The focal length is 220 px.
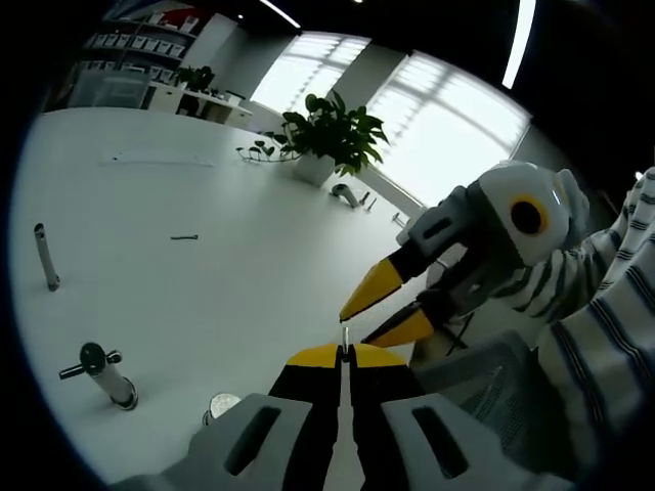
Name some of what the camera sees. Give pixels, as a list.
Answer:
- small cotter pin (347, 333)

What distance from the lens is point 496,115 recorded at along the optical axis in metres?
1.631

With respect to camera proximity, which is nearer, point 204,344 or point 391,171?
point 204,344

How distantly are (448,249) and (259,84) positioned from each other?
14.928ft

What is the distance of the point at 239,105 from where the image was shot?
124.76 inches

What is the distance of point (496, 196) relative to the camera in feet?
0.363

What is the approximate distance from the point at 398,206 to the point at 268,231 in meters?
2.117

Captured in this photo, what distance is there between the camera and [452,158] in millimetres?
1983

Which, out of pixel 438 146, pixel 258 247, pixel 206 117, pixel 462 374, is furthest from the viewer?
pixel 206 117

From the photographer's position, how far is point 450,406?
0.048 meters

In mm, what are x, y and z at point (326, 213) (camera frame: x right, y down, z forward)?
(-42, -105, 613)

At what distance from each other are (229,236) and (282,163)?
64.3 cm

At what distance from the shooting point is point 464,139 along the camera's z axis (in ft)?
6.182

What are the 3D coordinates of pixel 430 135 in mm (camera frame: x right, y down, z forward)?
(989, -1279, 2035)

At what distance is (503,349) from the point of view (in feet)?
0.629

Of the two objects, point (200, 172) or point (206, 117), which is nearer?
point (200, 172)

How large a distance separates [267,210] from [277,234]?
0.279ft

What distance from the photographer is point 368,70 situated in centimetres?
212.9
